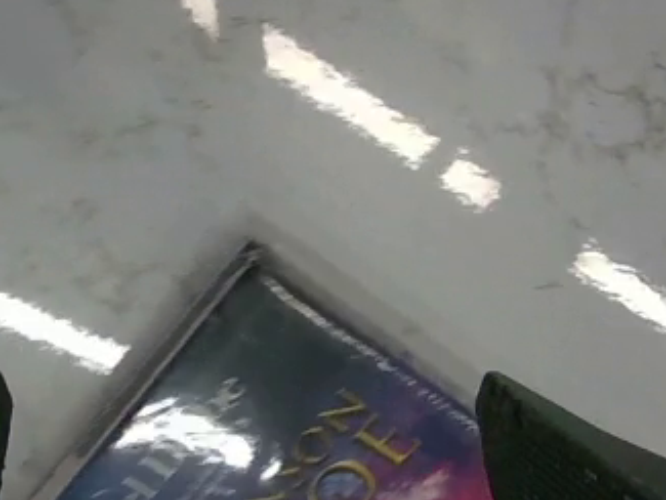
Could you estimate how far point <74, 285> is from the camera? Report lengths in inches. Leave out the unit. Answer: 8.8
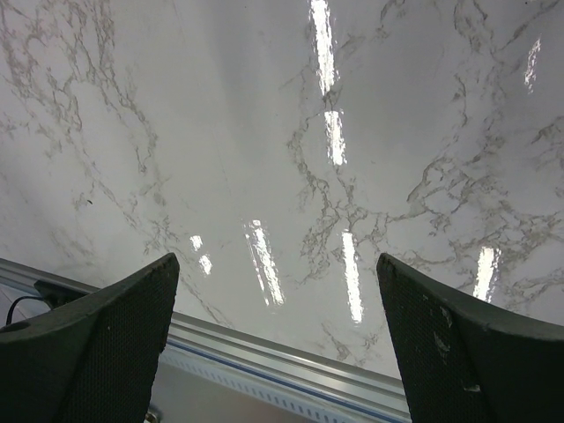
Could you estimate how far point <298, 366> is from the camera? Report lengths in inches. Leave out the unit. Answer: 14.3
